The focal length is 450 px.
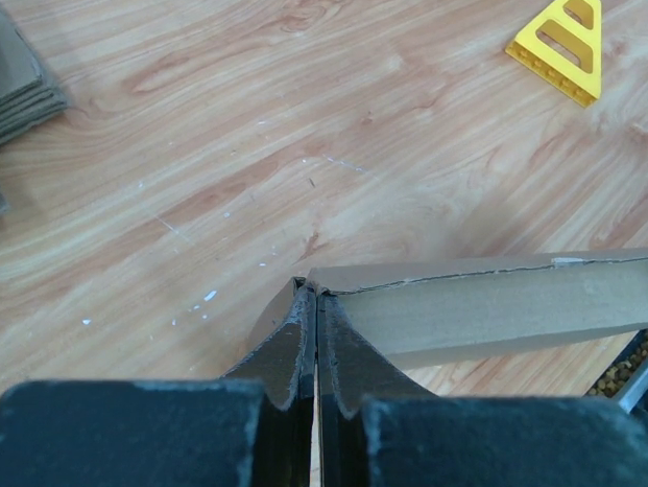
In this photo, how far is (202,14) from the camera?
33.5cm

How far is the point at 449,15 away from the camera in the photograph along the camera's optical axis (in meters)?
0.408

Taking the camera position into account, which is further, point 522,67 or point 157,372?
point 522,67

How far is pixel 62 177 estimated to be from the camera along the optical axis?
273 mm

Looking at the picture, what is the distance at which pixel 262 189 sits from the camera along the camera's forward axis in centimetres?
30.8

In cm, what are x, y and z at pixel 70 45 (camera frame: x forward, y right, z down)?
(29.9, -17.0, -13.2)

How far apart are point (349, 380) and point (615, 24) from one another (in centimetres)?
56.1

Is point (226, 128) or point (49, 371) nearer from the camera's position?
point (49, 371)

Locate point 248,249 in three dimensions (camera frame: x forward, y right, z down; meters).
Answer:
(0.293, -0.049, 0.004)

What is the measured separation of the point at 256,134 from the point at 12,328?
0.622 feet

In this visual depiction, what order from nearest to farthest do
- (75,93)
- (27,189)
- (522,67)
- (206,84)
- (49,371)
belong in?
(49,371) → (27,189) → (75,93) → (206,84) → (522,67)

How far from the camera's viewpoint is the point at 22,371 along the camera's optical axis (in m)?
0.238

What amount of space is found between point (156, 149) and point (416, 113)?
202mm

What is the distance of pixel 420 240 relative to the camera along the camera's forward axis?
0.330m

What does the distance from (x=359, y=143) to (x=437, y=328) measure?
20.8 centimetres

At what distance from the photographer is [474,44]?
0.406 metres

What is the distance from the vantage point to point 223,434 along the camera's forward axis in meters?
0.032

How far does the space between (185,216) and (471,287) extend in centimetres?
19.0

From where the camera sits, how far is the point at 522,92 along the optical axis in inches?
15.93

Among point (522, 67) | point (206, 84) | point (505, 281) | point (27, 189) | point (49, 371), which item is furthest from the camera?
point (522, 67)

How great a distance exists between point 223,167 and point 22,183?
11.9 cm

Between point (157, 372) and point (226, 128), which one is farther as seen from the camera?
point (226, 128)

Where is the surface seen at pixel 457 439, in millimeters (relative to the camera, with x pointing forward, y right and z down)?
(32, 9, 14)
